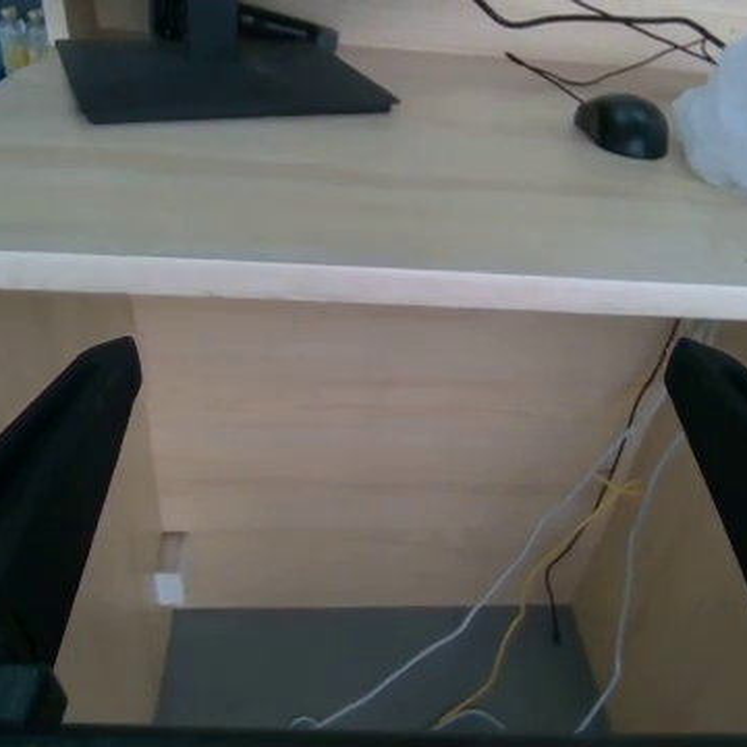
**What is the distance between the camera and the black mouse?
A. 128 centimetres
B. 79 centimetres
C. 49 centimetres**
C. 49 centimetres

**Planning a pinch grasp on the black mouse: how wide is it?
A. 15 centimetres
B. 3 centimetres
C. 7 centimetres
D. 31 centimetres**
C. 7 centimetres

